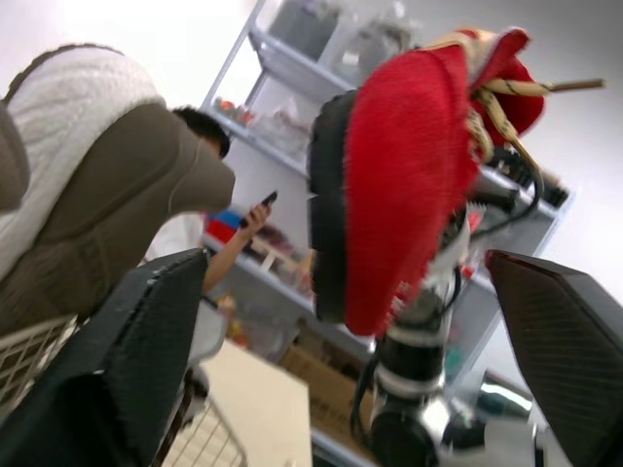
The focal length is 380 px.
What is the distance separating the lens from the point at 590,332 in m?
0.065

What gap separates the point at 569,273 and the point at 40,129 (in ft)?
0.697

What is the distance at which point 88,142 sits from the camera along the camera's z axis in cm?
18.5

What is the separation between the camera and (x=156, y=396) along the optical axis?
0.071m

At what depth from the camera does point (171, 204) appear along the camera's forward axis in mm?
208

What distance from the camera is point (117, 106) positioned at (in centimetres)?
19.0

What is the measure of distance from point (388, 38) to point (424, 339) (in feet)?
4.773

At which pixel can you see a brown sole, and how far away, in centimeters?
(117, 195), 19.2 centimeters

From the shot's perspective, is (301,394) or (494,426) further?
(301,394)

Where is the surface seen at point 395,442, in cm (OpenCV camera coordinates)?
(7.6, 19.4, 35.0)

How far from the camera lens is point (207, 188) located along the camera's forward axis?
0.219 m

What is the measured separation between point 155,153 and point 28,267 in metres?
0.082

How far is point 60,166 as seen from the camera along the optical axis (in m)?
0.181

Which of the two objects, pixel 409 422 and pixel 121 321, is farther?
pixel 409 422

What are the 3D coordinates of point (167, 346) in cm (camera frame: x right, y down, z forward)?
(-2.9, 2.3, 7.6)

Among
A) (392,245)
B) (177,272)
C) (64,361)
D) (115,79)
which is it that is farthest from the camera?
(115,79)

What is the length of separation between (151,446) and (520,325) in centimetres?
8.3

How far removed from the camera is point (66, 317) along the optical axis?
0.649 feet
